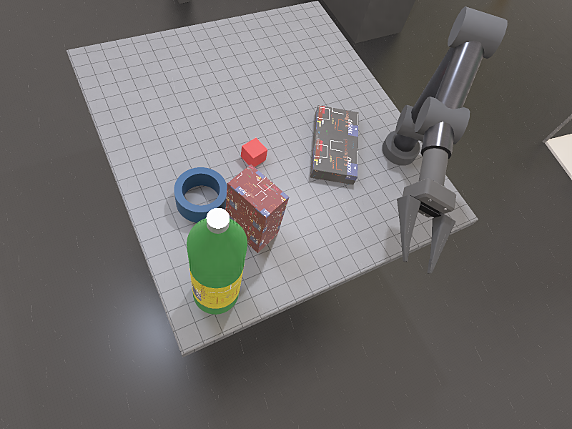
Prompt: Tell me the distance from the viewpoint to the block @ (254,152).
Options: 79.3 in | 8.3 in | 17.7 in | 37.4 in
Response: 37.4 in

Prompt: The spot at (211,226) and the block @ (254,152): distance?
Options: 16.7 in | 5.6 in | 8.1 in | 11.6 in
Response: 16.7 in

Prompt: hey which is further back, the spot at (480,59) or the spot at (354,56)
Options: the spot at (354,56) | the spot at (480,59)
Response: the spot at (354,56)

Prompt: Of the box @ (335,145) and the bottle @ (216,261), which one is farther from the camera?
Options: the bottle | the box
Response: the box

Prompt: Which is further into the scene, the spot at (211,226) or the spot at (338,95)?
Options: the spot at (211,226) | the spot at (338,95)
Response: the spot at (338,95)

